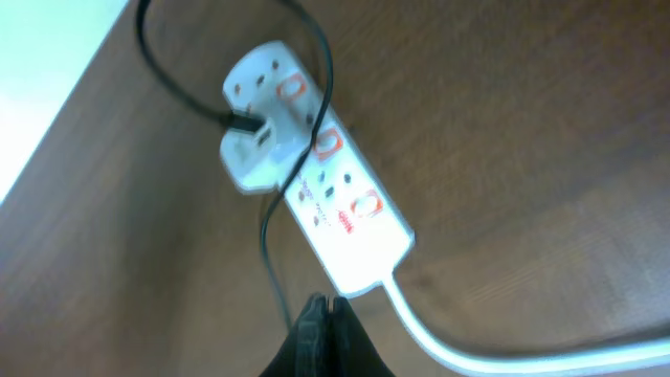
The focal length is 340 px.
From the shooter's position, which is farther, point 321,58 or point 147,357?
point 147,357

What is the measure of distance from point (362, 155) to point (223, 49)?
0.18 metres

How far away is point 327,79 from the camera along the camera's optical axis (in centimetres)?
28.7

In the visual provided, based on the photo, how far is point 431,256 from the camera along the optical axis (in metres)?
0.25

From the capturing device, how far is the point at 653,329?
0.652 feet

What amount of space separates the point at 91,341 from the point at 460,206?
496 millimetres

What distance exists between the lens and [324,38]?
0.29 metres

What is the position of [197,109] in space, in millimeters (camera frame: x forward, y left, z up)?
(355, 141, 82)

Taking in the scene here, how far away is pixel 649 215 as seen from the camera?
0.20m

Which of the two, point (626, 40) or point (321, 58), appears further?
point (321, 58)

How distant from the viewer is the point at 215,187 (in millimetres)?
346

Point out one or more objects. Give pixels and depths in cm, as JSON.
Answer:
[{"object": "white adapter", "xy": [251, 158], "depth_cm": 24.8}]

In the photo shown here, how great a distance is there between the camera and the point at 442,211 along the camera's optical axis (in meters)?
0.25

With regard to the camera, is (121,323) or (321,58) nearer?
(321,58)

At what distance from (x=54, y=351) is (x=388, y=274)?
1.737 ft

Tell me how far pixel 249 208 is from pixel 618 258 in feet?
0.93

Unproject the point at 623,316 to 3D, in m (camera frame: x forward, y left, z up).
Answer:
(0.205, -0.177, -0.079)

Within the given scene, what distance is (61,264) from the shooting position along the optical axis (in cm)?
47.6
